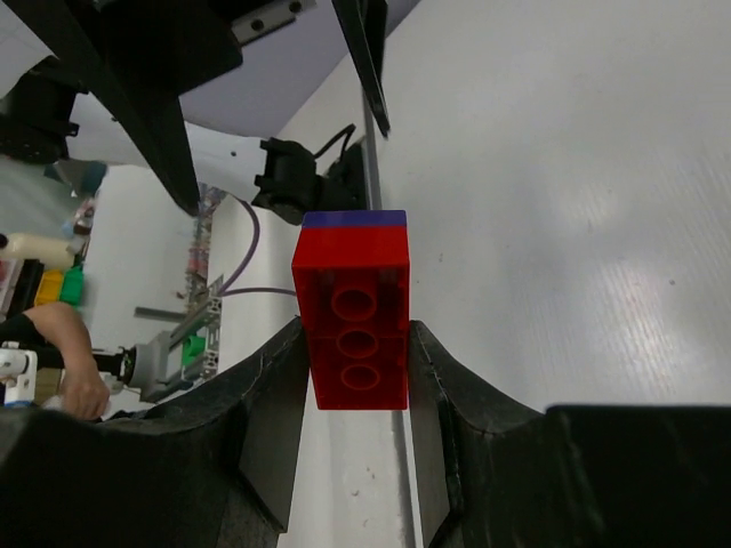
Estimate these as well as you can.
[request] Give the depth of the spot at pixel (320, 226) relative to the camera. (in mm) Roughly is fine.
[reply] 131 mm
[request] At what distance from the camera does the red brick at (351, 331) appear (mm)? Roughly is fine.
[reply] 132 mm
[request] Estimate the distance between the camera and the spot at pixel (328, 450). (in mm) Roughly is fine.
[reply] 565 mm
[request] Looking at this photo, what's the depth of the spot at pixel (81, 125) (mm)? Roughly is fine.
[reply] 442 mm
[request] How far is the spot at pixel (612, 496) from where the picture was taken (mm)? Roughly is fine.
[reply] 30 mm
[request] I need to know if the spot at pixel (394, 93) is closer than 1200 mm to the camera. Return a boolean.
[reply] True
